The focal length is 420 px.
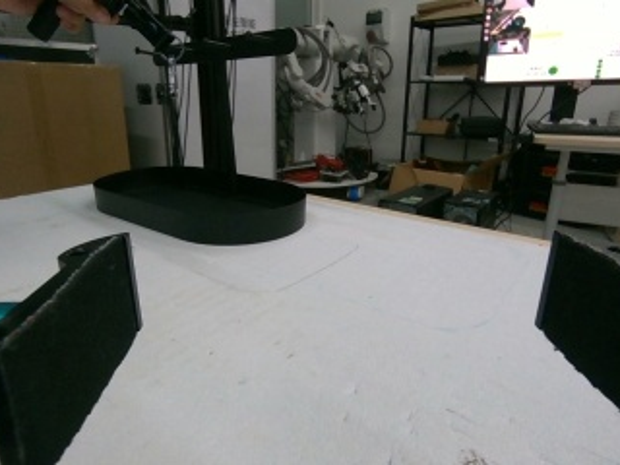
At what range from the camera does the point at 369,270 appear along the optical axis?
34.0 centimetres

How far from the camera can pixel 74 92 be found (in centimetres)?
178.6

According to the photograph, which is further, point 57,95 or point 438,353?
point 57,95

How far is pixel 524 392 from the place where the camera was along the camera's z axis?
0.675 feet

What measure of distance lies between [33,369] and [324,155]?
136.87 inches

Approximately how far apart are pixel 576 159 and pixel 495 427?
8.054ft

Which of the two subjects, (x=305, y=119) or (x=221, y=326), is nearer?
(x=221, y=326)

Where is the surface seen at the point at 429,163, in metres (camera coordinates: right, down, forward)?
(0.843, -0.489, 3.032)

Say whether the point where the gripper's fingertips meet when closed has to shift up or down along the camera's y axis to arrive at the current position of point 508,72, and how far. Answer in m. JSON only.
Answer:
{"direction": "up", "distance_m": 0.601}

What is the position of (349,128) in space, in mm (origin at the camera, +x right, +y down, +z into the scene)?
(352, -930, 3799)

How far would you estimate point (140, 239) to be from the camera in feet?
1.326

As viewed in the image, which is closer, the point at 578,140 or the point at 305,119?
the point at 578,140

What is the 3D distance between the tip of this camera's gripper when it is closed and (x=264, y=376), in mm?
124

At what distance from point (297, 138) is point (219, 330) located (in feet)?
11.021

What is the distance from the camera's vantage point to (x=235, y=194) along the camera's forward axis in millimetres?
554

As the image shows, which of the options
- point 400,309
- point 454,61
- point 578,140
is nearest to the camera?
point 400,309

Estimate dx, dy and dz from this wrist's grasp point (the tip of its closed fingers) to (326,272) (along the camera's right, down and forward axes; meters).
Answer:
(0.009, 0.025, 0.223)

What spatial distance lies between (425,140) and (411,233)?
329.8 centimetres

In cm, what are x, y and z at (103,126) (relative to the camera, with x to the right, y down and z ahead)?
(-96.8, -49.5, 192.7)

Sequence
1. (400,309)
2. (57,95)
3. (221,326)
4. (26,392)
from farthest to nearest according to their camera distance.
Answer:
(57,95)
(400,309)
(221,326)
(26,392)

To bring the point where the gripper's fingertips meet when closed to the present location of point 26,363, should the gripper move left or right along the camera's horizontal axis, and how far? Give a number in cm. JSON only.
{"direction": "left", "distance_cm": 4.2}

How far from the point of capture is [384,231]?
43.5 centimetres

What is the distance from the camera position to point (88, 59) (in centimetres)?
234.0

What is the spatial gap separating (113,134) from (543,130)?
5.934 ft

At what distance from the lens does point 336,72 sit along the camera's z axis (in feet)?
11.074

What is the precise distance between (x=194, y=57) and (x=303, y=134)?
3036 millimetres

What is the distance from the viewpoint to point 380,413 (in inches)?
7.50
